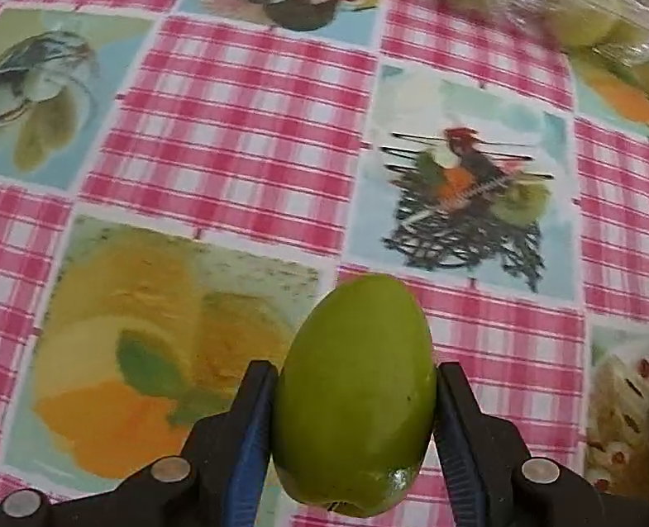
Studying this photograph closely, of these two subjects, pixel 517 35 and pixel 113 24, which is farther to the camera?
pixel 517 35

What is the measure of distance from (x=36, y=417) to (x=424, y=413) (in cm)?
16.2

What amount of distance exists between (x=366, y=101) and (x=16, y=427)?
229 mm

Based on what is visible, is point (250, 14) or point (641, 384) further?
point (250, 14)

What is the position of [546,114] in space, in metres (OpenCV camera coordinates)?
(0.130, -0.087, 0.270)

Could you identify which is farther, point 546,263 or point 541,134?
point 541,134

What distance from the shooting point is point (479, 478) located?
0.259 ft

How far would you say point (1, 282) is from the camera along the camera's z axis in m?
0.197

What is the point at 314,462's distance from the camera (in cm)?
9.9

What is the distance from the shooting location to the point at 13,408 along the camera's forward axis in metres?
0.178

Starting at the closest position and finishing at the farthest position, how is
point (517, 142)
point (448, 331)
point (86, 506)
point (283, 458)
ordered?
point (86, 506)
point (283, 458)
point (448, 331)
point (517, 142)

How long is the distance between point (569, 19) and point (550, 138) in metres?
0.089

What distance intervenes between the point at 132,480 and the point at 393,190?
0.189 m

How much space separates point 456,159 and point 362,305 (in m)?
0.164

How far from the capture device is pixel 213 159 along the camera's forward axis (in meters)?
0.232

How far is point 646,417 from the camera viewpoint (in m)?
0.211

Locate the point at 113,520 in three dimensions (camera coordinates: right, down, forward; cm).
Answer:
(-3.3, 4.0, 6.6)

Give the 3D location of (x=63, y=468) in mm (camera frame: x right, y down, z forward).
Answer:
(-105, 83, 173)

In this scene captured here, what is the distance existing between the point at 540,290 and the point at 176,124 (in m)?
0.195

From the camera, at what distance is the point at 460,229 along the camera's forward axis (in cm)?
23.6

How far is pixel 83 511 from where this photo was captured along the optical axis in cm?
7.3

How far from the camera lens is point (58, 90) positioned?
23.6cm

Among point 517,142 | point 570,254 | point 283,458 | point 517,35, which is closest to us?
point 283,458
